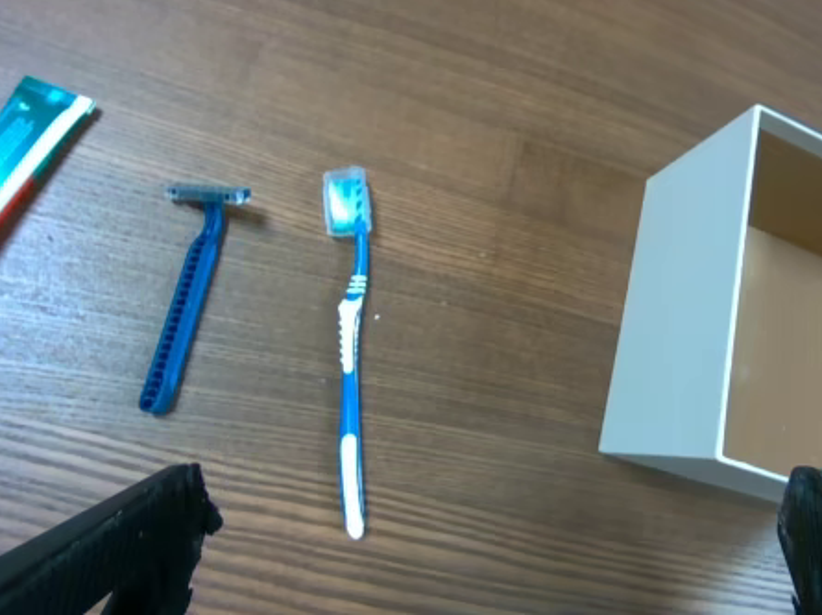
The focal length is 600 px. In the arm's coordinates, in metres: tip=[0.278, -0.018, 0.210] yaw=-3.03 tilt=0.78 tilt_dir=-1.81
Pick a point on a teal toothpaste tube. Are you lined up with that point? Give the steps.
Teal toothpaste tube: at (45, 109)
Where the gripper would land if lowered vertically: (349, 462)
Gap right in the image ≈ -0.155 m
Gap up in the image ≈ 0.160 m
Image right, in the arm's axes = (cos(yaw), sin(yaw)) = (cos(-3.03), sin(-3.03)) = (-0.994, -0.111)
Image up, in the arm's axes = (-sin(yaw), cos(yaw)) = (0.111, -0.994)
Move = gap right × image right + gap up × image up = -0.155 × (-0.994, -0.111) + 0.160 × (0.111, -0.994) = (0.172, -0.142) m
Goal = tip + move = (0.278, -0.018) + (0.172, -0.142) = (0.450, -0.160) m
Length of the move = √(0.172² + (-0.142)²) = 0.223 m
Lined up (within 0.02 m)? 0.223 ≥ 0.02, so no
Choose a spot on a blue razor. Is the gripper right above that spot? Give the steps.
Blue razor: at (209, 196)
Where the gripper would land if lowered vertically: (349, 462)
Gap right in the image ≈ -0.079 m
Gap up in the image ≈ 0.126 m
Image right, in the arm's axes = (cos(yaw), sin(yaw)) = (cos(-3.03), sin(-3.03)) = (-0.994, -0.111)
Image up, in the arm's axes = (-sin(yaw), cos(yaw)) = (0.111, -0.994)
Move = gap right × image right + gap up × image up = -0.079 × (-0.994, -0.111) + 0.126 × (0.111, -0.994) = (0.093, -0.116) m
Goal = tip + move = (0.278, -0.018) + (0.093, -0.116) = (0.371, -0.134) m
Length of the move = √(0.093² + (-0.116)²) = 0.149 m
Lined up (within 0.02 m)? 0.149 ≥ 0.02, so no
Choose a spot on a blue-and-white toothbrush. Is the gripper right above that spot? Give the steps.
Blue-and-white toothbrush: at (344, 181)
Where the gripper would land if lowered vertically: (349, 462)
Gap right in the image ≈ -0.014 m
Gap up in the image ≈ 0.142 m
Image right, in the arm's axes = (cos(yaw), sin(yaw)) = (cos(-3.03), sin(-3.03)) = (-0.994, -0.111)
Image up, in the arm's axes = (-sin(yaw), cos(yaw)) = (0.111, -0.994)
Move = gap right × image right + gap up × image up = -0.014 × (-0.994, -0.111) + 0.142 × (0.111, -0.994) = (0.030, -0.140) m
Goal = tip + move = (0.278, -0.018) + (0.030, -0.140) = (0.308, -0.158) m
Length of the move = √(0.030² + (-0.140)²) = 0.143 m
Lined up (within 0.02 m)? 0.143 ≥ 0.02, so no
